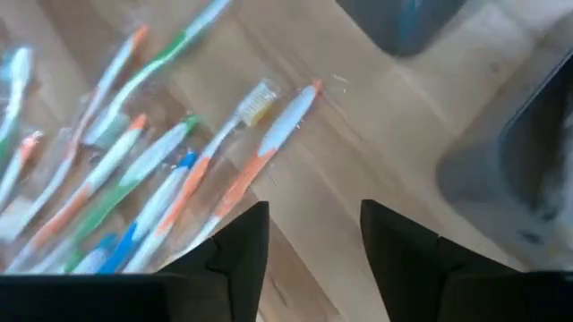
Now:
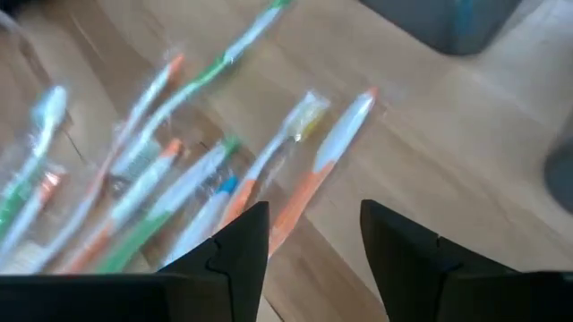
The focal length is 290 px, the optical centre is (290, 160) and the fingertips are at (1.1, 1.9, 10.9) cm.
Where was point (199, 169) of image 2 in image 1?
[163, 145]
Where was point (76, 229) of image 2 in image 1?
[58, 188]
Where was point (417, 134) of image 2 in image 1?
[348, 127]
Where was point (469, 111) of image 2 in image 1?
[395, 110]
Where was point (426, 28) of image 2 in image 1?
[373, 26]
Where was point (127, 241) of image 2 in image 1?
[104, 201]
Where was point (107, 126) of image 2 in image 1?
[75, 96]
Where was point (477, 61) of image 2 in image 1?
[413, 62]
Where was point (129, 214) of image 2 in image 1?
[103, 179]
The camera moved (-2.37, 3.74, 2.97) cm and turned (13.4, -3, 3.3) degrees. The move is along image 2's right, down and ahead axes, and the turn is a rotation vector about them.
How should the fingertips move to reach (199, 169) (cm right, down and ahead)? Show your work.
Match in image 1: (163, 145)
Lens distortion: small
With the camera's turn undone = (163, 145) rotated by (-13.4, 3, -3.3) degrees = (180, 220)
Disparity in y = 220 - 169 = 51 px
Pixels from centre = 220 - 160 = 60 px
Depth = (focal length * move down - pixels from centre * move ahead) / disparity = (290 * 3.74 - 60 * 2.97) / 51 = (1084.6 - 178.2) / 51 = 906.4 / 51 = 17.8 cm
Right of the camera = (x - centre x) * depth / focal length = (199 - 290) * 17.8 / 290 = -5.6 cm
Down from the camera = (y - centre y) * depth / focal length = (169 - 160) * 17.8 / 290 = 0.6 cm
From the fingertips = (right, down, depth) - fingertips = (-5.6, 0.6, 17.8) - (1.1, 1.9, 10.9) = (-6.7, -1.3, 6.9) cm
Between the fingers? no
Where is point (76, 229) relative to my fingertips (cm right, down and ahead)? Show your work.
Match in image 1: (58, 188)
Lens distortion: small
With the camera's turn undone = (58, 188) rotated by (-13.4, 3, -3.3) degrees = (74, 270)
Disparity in y = 270 - 229 = 41 px
Pixels from centre = 270 - 160 = 110 px
Depth = (focal length * move down - pixels from centre * move ahead) / disparity = (290 * 3.74 - 110 * 2.97) / 41 = (1084.6 - 326.7) / 41 = 757.9 / 41 = 18.5 cm
Right of the camera: about -13.9 cm
Down from the camera: about 4.4 cm
From the fingertips = (right, down, depth) - fingertips = (-13.9, 4.4, 18.5) - (1.1, 1.9, 10.9) = (-15.0, 2.5, 7.6) cm
Between the fingers? no
